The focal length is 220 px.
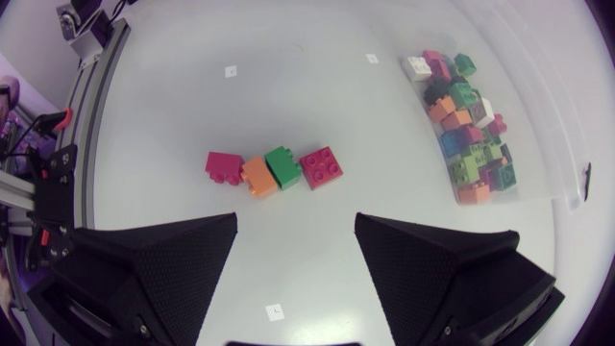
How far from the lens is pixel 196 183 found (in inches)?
8.32

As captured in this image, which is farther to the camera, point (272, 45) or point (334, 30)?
point (334, 30)

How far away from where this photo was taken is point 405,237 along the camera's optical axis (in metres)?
0.064

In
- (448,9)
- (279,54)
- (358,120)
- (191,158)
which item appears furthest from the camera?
(448,9)

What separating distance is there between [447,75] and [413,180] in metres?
0.131

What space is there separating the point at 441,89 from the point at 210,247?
0.905ft

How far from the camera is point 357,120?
0.809 ft

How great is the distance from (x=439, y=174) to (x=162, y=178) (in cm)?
32.9

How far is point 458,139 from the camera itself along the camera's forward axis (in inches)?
8.09

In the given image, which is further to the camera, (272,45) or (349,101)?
(272,45)

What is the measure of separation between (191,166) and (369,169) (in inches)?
7.58

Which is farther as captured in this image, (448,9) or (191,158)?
(448,9)

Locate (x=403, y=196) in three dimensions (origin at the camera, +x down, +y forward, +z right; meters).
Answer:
(0.039, 0.223, 0.116)

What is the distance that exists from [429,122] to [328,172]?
0.169 meters

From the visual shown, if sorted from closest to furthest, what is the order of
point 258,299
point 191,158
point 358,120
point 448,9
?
point 258,299 → point 191,158 → point 358,120 → point 448,9

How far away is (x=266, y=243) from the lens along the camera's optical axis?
20.0cm

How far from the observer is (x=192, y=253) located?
0.064 meters

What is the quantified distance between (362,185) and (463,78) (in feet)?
0.537

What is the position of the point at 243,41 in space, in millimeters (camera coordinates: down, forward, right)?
(-173, 274, -80)

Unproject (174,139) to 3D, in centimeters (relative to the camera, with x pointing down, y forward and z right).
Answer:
(-2.6, 22.3, -14.4)

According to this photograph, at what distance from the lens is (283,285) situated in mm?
188

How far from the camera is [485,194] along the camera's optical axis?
0.559 ft

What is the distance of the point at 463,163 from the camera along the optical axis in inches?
8.02
